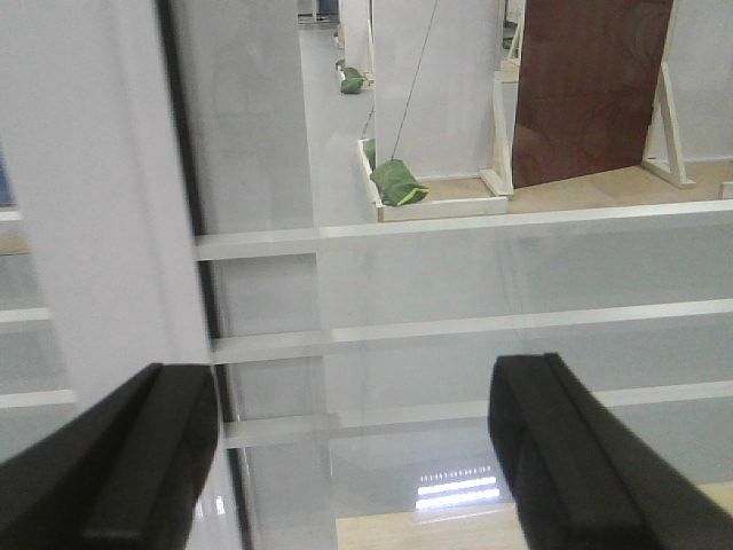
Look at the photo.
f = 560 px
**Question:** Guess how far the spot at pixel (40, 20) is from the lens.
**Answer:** 0.260 m.

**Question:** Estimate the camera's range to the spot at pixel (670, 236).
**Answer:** 0.355 m.

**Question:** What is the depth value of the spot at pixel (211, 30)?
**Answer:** 0.276 m.

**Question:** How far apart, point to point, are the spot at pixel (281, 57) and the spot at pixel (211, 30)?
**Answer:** 0.043 m.

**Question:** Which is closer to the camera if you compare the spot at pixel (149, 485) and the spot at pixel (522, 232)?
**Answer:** The spot at pixel (149, 485).

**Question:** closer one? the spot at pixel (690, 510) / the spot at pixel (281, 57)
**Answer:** The spot at pixel (690, 510).

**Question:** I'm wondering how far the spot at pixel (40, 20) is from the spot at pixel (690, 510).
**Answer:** 0.300 m.

